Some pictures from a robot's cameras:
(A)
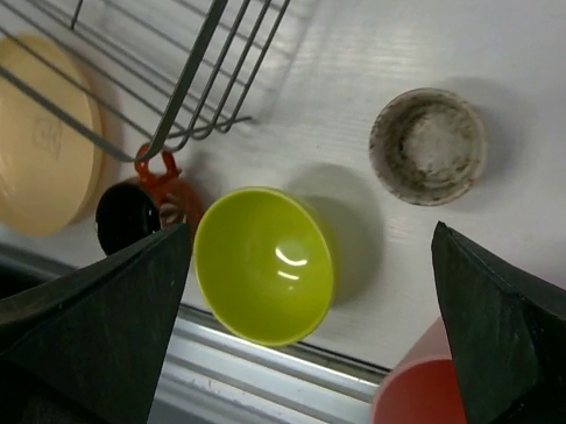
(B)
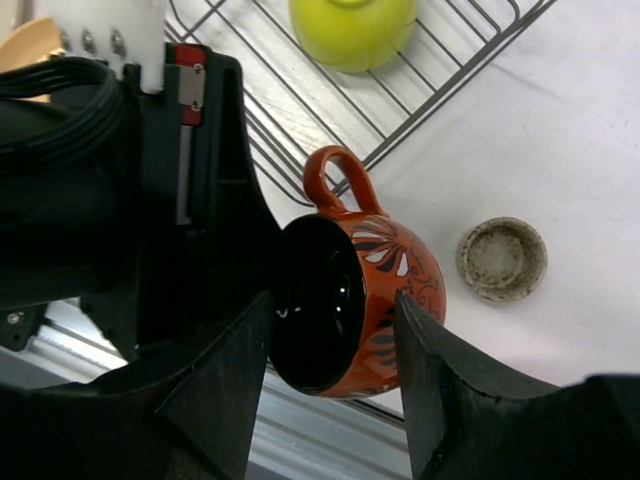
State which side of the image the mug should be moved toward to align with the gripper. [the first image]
right
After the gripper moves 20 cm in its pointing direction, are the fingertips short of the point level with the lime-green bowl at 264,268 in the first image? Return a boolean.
False
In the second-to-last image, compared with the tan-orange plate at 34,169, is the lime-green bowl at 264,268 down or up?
down
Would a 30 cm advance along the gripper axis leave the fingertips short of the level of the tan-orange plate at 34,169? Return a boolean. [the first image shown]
False
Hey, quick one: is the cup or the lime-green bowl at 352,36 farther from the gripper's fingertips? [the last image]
lime-green bowl
